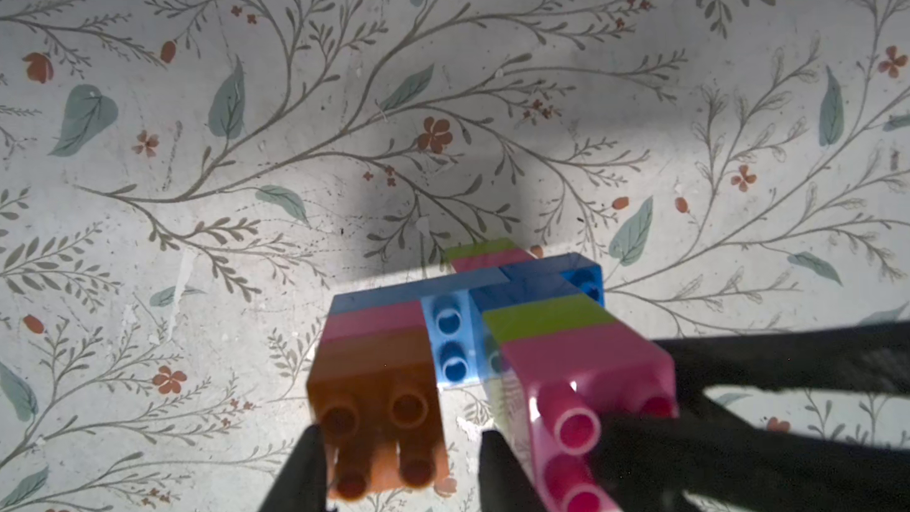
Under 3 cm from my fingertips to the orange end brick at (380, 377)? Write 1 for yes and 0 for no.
1
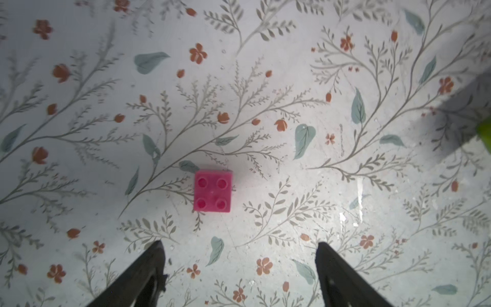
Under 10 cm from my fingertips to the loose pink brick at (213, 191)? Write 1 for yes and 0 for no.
1
